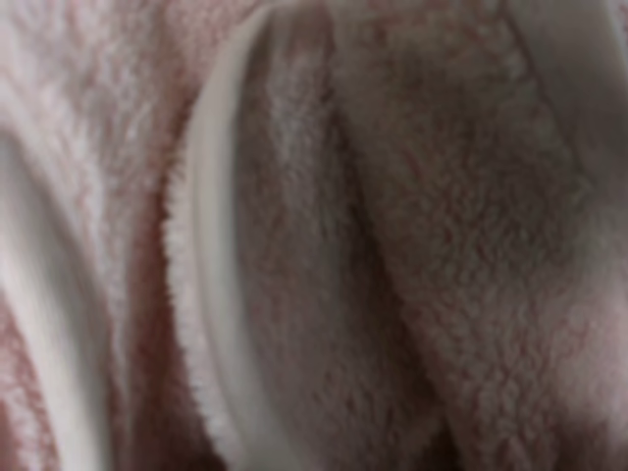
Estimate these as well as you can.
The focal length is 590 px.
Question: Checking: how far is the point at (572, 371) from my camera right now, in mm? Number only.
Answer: 100

